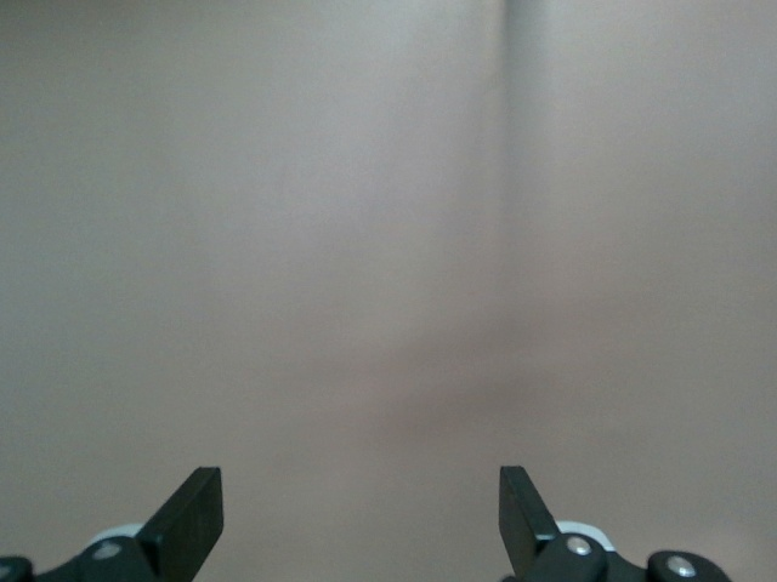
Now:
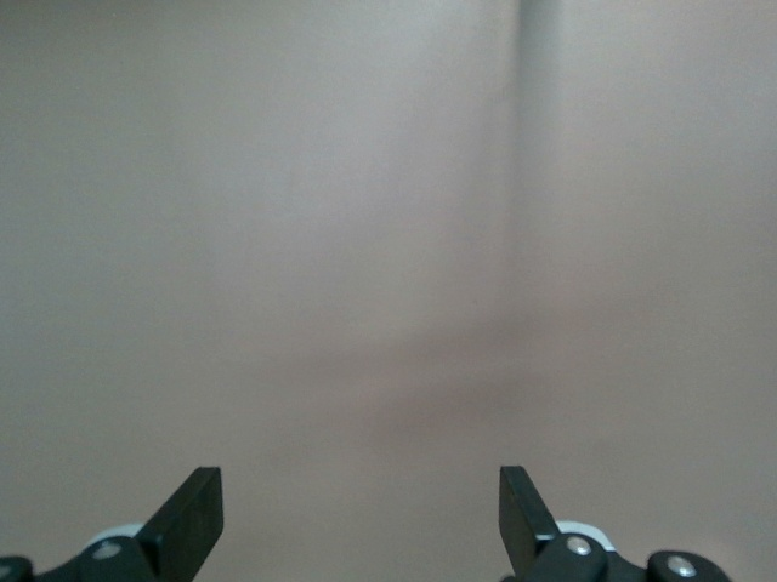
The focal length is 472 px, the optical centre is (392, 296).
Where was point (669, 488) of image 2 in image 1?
[679, 479]
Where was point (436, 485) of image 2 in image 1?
[438, 481]
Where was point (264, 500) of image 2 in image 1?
[265, 500]
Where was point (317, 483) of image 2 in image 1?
[318, 481]
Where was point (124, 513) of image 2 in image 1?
[124, 513]
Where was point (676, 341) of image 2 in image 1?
[681, 328]
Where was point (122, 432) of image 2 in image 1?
[123, 435]
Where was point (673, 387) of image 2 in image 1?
[679, 375]
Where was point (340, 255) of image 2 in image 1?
[332, 251]
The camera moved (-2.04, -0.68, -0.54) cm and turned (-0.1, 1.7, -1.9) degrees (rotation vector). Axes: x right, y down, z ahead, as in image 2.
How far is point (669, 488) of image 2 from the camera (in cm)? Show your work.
In image 1: (679, 479)
Lens distortion: small
Without the rotation = (679, 479) rotated by (0.1, -1.7, 1.9) degrees = (654, 484)
Disparity in x = 654 − 669 = -15 px
Pixels from centre = 654 − 392 = 262 px
Depth = (focal length × move right − pixels from centre × move ahead) ÷ disparity = (472 × (-2.04) − 262 × (-0.54)) ÷ (-15) = (-962.88 − (-141.48)) ÷ (-15) = -821.4 ÷ (-15) = 54.8 cm
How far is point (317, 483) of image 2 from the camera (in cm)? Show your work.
In image 1: (318, 481)
Lens distortion: small
Without the rotation = (318, 481) rotated by (0.1, -1.7, 1.9) degrees = (298, 478)
Disparity in x = 298 − 317 = -19 px
Pixels from centre = 298 − 392 = -94 px
Depth = (focal length × move right − pixels from centre × move ahead) ÷ disparity = (472 × (-2.04) − (-94) × (-0.54)) ÷ (-19) = (-962.88 − 50.76) ÷ (-19) = -1013.64 ÷ (-19) = 53.3 cm
